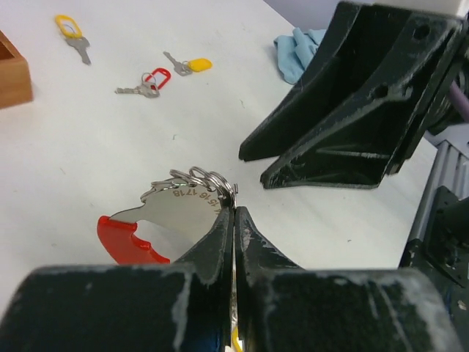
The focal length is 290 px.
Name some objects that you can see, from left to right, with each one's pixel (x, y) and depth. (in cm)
- wooden box: [15, 83], 26.0 cm
- key with yellow tag: [69, 28], 36.5 cm
- key with yellow tag: [200, 64], 43.6 cm

